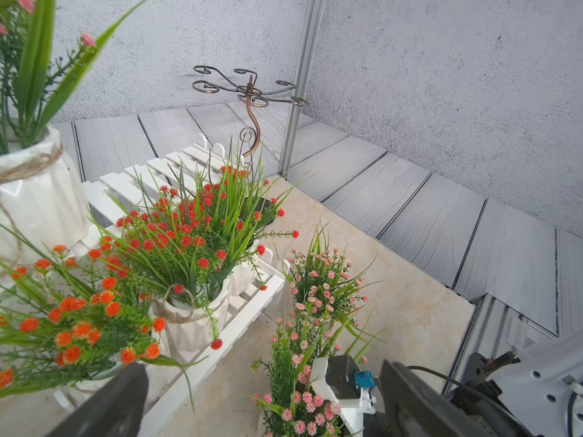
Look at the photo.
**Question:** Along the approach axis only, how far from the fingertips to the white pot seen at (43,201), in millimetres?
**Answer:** About 107 millimetres.

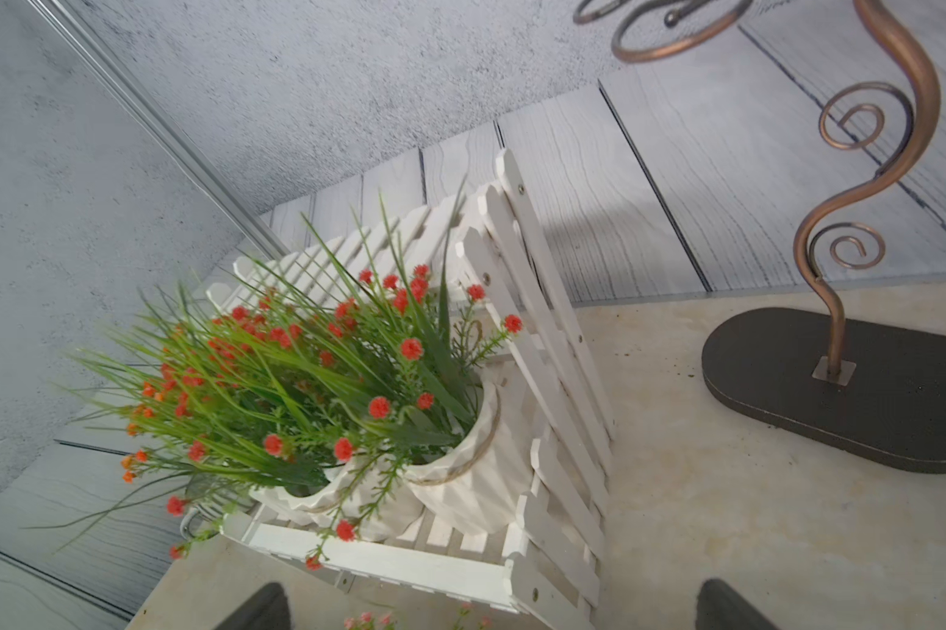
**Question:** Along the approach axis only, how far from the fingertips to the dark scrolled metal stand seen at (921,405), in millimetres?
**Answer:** About 198 millimetres.

